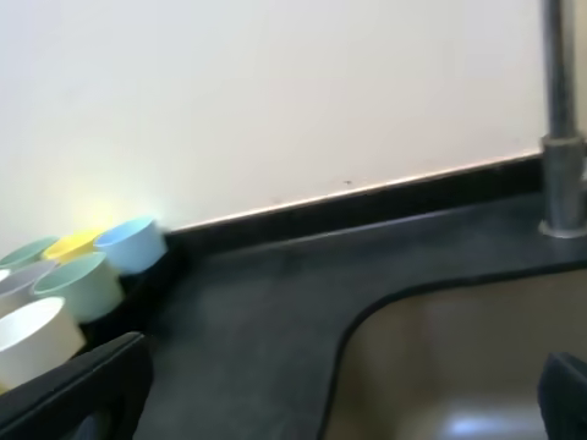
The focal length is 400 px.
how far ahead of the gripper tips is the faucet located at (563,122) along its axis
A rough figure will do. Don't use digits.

twenty-eight centimetres

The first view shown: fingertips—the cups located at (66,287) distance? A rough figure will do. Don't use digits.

forty-two centimetres

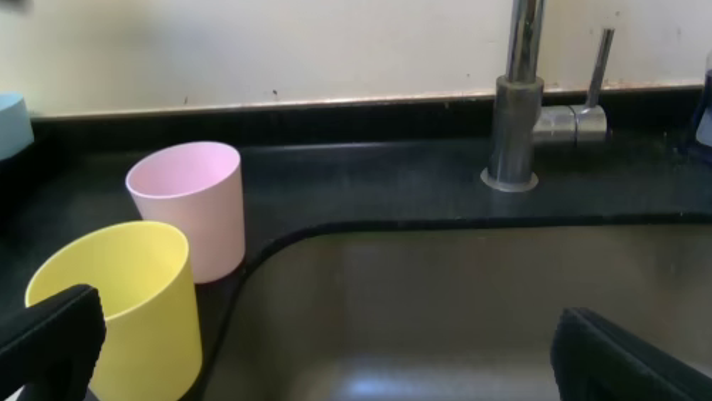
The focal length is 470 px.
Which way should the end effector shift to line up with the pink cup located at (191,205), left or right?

left

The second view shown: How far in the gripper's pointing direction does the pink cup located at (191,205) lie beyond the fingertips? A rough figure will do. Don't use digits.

seventeen centimetres

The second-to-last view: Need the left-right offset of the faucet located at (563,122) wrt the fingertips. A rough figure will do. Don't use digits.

eighteen centimetres to the right

